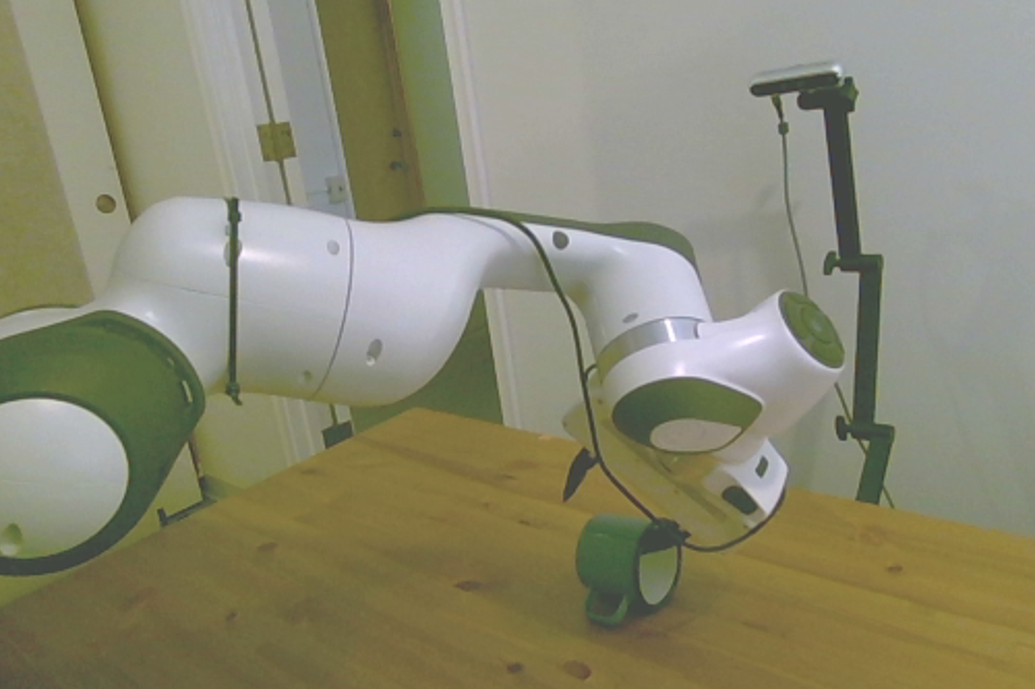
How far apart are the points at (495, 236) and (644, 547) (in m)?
0.407
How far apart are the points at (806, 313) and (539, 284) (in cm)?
19.4
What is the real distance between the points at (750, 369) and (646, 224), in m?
0.139
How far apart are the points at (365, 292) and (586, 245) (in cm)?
21.6
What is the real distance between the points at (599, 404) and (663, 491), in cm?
10.1
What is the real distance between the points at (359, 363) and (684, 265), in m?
0.282
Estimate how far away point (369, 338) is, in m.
0.430
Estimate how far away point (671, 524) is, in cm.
76.4
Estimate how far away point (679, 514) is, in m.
0.739
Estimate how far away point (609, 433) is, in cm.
73.4
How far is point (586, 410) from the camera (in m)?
0.733
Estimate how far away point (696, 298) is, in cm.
59.7
